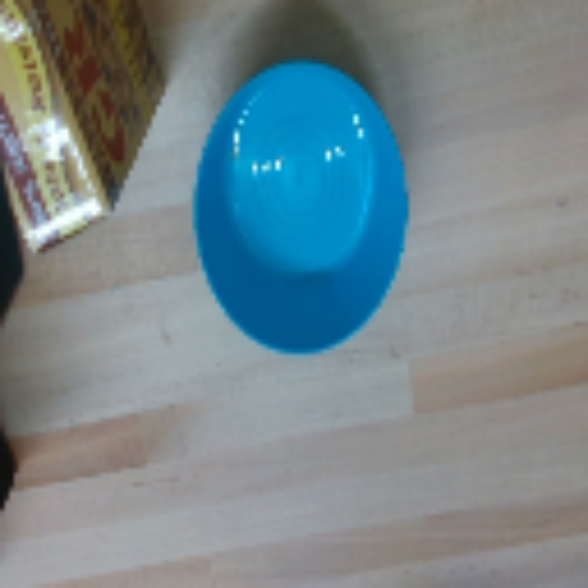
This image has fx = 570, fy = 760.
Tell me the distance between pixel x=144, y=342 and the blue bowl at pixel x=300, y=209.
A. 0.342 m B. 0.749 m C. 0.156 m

C

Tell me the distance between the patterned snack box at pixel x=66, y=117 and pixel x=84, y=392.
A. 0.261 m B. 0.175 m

A

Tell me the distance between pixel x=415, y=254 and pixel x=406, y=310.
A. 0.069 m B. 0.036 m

B

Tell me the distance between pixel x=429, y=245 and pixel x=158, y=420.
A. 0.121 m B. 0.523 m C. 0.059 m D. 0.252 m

D

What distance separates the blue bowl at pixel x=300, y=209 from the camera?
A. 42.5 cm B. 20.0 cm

A

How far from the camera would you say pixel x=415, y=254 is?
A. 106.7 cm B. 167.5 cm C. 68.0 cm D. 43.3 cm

D

